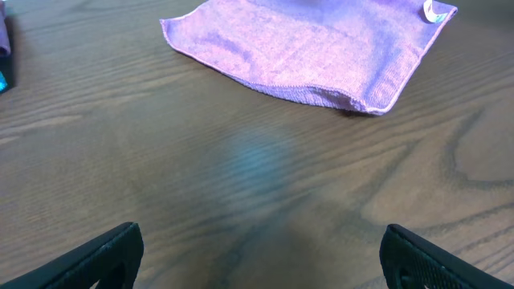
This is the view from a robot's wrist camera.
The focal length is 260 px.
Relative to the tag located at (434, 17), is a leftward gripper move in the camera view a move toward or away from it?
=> Away from
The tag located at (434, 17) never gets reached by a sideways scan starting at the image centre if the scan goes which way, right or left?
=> Left
